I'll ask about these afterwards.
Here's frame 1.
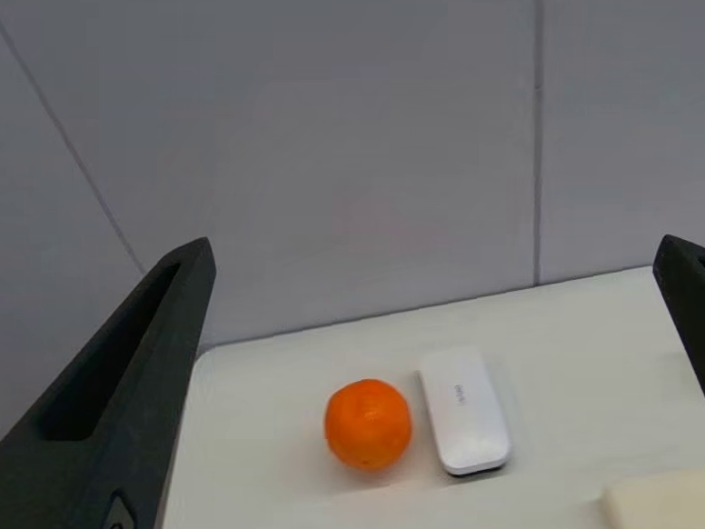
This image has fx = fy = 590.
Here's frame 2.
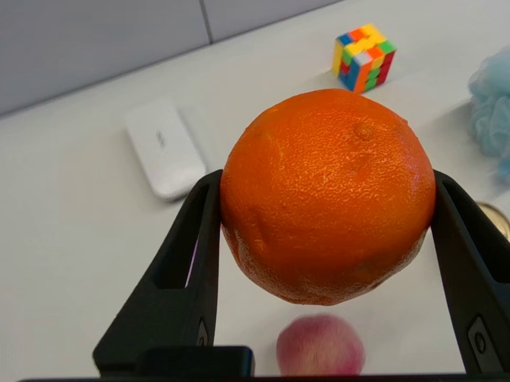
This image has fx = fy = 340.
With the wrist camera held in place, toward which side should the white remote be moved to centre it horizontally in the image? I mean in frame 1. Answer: left
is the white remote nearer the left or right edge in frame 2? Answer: left
